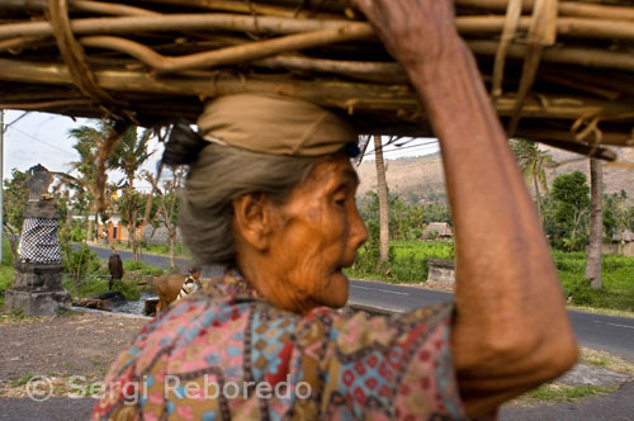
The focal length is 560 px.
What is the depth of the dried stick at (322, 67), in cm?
107.7
